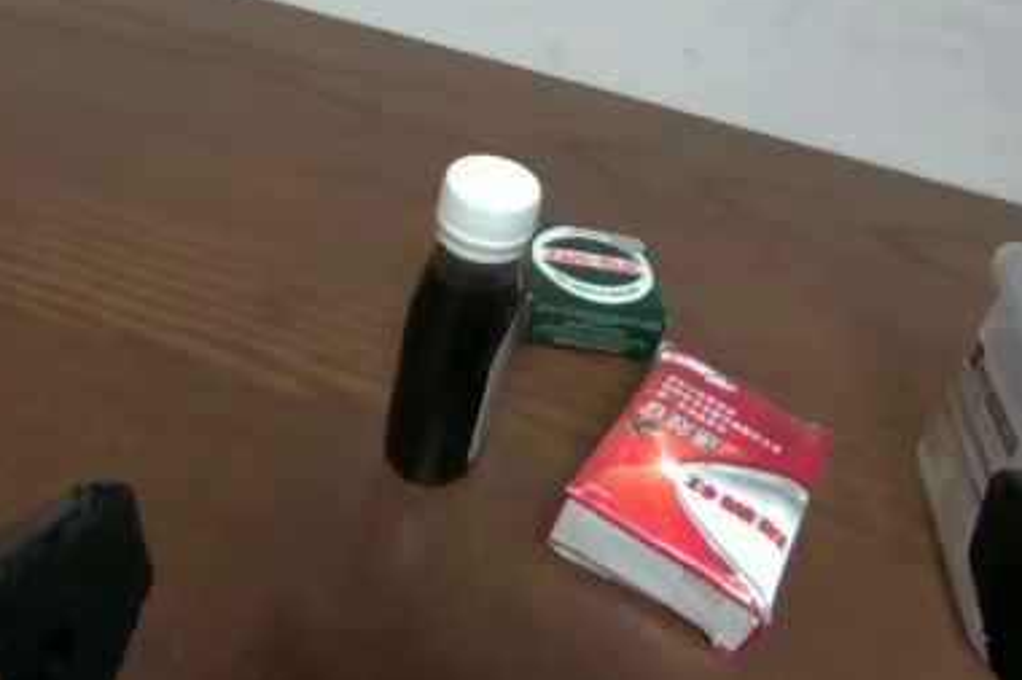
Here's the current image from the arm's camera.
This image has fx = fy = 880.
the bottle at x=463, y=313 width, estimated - 4 cm
